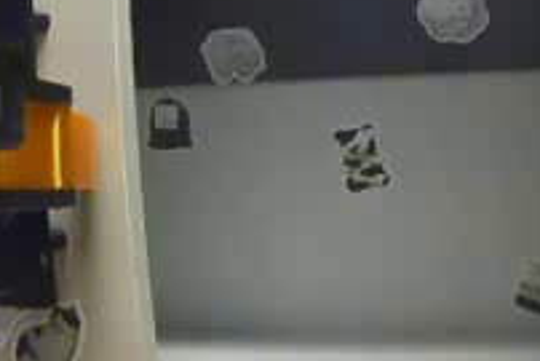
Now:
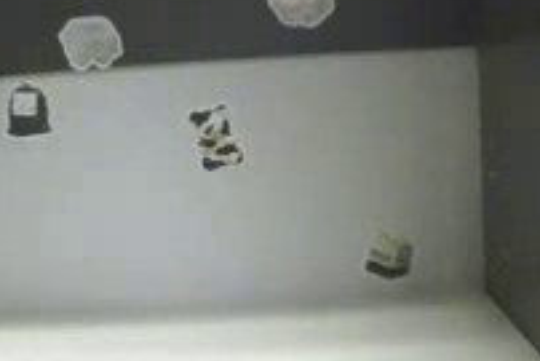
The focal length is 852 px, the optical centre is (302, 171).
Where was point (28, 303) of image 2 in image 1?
[160, 320]
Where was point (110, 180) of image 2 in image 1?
[251, 199]
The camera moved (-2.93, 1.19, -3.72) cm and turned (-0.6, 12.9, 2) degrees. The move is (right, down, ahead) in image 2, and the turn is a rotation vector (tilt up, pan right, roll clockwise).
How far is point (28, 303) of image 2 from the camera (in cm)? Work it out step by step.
Same point in image 1: (160, 320)
Lens distortion: too large to triangulate
Depth ≈ 64.2 cm
